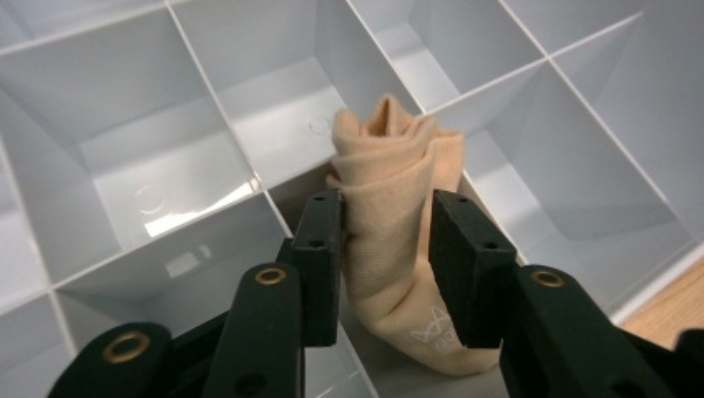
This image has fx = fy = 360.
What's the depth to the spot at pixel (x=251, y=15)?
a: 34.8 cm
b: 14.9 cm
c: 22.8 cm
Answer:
b
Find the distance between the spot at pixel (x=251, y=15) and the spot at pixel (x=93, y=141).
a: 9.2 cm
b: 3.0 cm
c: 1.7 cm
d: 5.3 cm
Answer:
a
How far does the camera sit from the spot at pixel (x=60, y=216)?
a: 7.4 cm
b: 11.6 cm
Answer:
b
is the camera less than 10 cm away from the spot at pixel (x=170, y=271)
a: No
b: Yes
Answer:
a
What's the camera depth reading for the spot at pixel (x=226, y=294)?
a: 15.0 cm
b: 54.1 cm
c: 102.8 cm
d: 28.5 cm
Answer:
a
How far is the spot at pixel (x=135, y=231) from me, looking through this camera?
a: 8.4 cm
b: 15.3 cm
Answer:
b
